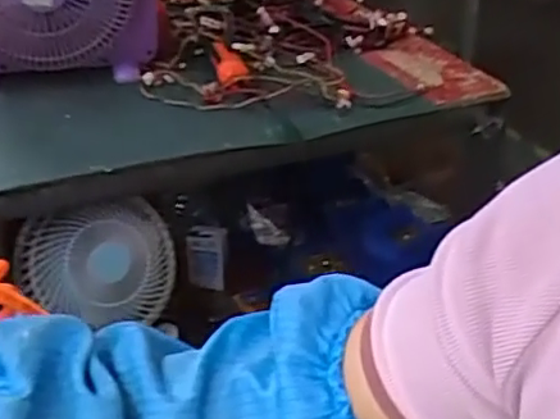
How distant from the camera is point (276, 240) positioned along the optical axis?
1267 mm

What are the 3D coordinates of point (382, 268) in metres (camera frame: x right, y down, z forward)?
(0.173, 0.099, 1.238)

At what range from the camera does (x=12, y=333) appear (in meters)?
0.320

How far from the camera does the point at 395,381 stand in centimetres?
30.4

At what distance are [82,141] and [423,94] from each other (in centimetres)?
46.8

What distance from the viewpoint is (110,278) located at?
3.065 ft

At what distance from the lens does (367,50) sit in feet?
3.826

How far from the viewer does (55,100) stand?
98.0 centimetres

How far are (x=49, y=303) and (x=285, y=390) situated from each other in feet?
2.216

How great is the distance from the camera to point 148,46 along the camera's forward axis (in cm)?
108.2

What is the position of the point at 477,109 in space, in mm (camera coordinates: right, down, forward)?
(280, -142, 1031)

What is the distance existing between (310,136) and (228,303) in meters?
0.424

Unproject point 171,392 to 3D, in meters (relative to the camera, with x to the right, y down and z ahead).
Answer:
(-0.050, 0.083, 0.340)

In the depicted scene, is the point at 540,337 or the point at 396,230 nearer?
the point at 540,337

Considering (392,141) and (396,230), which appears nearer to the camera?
(392,141)

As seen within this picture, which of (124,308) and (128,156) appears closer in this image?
(128,156)

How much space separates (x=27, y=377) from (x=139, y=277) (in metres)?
0.654

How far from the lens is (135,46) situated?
3.507 feet

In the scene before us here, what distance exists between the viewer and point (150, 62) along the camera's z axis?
110.8 cm

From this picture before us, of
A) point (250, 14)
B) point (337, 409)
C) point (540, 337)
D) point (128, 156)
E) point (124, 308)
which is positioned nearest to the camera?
point (540, 337)

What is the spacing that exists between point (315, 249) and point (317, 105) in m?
0.387

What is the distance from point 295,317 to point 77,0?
75.3 cm

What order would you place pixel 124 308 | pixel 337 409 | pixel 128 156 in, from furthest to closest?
pixel 124 308 → pixel 128 156 → pixel 337 409
